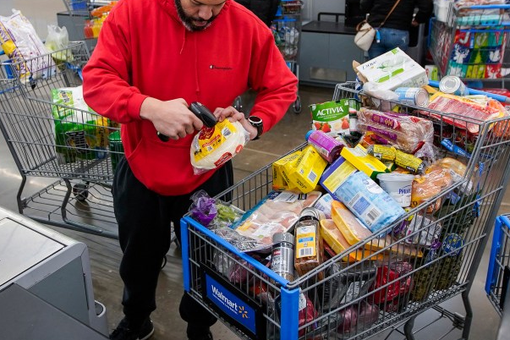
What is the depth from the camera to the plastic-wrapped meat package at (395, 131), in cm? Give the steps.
Edge pixels: (360, 125), (433, 137)
Actual size parallel to the image plane ≈ 26.4 cm
Size in pixels = √((433 - 360)² + (137 - 125)²) = 74 px
Focal length ≈ 530 px
Depth = focal length × actual size / size in pixels = 530 × 26.4 / 74 = 189.1 cm
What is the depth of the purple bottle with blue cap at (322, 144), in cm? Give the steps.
Edge pixels: (306, 133), (339, 155)
Actual size parallel to the image plane ≈ 13.6 cm
Size in pixels = √((339 - 306)² + (155 - 133)²) = 40 px
Depth = focal length × actual size / size in pixels = 530 × 13.6 / 40 = 180.2 cm
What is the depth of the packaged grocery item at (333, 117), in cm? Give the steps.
Edge pixels: (311, 116), (349, 116)
Actual size parallel to the image plane ≈ 15.7 cm
Size in pixels = 349 - 311 = 38 px
Depth = focal length × actual size / size in pixels = 530 × 15.7 / 38 = 219.0 cm
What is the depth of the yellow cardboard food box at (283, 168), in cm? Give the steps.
Edge pixels: (290, 152), (282, 190)
Actual size parallel to the image plane ≈ 13.6 cm
Size in pixels = √((290 - 282)² + (190 - 152)²) = 39 px
Depth = focal length × actual size / size in pixels = 530 × 13.6 / 39 = 184.8 cm
